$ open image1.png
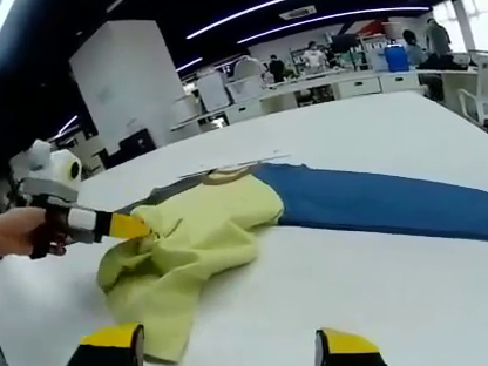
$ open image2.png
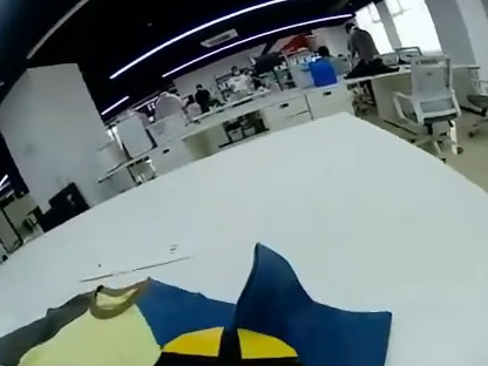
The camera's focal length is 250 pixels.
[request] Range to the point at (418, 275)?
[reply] 17.7 centimetres
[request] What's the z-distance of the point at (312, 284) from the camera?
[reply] 22.4 centimetres
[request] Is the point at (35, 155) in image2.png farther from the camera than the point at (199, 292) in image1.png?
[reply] Yes
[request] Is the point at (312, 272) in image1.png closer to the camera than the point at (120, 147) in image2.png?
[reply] Yes
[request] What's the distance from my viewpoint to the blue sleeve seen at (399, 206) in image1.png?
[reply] 23.0 centimetres
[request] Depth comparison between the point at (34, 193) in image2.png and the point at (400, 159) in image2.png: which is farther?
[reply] The point at (34, 193) in image2.png
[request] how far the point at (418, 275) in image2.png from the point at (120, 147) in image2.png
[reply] 267.8 centimetres
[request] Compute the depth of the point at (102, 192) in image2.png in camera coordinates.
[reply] 259.5 centimetres
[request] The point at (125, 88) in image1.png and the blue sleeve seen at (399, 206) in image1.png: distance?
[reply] 302.9 centimetres
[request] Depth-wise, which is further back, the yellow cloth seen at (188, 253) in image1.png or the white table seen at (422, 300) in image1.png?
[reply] The yellow cloth
